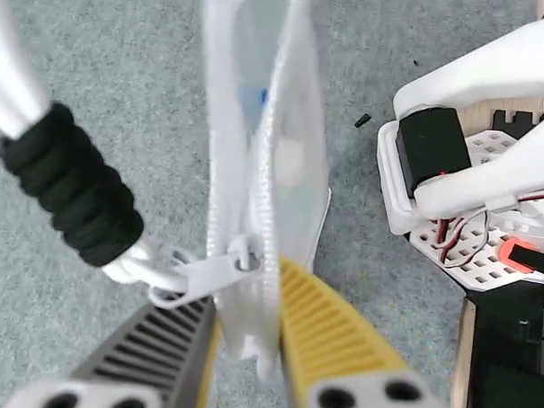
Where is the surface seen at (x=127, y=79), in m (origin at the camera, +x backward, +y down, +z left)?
(-0.392, -0.121, 0.140)

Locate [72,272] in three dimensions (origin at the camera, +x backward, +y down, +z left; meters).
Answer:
(-0.346, 0.059, 0.170)

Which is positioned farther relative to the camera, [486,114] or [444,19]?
[444,19]

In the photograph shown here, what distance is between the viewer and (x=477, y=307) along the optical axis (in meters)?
0.27

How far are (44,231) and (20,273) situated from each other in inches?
1.64

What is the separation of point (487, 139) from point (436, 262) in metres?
0.09

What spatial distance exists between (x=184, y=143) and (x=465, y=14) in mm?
253

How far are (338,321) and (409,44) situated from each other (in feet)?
0.98

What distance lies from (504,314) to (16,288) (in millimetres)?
382

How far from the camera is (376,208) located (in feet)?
0.99

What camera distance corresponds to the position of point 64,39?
0.43 metres

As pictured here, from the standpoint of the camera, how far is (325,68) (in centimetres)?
34.6

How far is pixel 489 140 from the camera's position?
26.2cm

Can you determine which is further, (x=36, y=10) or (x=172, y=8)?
(x=36, y=10)

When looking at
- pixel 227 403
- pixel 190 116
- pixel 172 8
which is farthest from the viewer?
pixel 172 8

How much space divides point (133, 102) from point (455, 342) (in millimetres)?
329

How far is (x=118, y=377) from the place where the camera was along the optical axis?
0.08m

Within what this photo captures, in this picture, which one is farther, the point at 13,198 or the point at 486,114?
the point at 13,198

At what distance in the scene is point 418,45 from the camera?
33.3cm

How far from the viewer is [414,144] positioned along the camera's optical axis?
19.6 cm

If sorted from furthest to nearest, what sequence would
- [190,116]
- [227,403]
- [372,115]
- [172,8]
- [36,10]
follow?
[36,10]
[172,8]
[190,116]
[372,115]
[227,403]

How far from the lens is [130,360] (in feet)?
0.28

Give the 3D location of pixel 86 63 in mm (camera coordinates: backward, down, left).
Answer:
(-410, -143, 188)
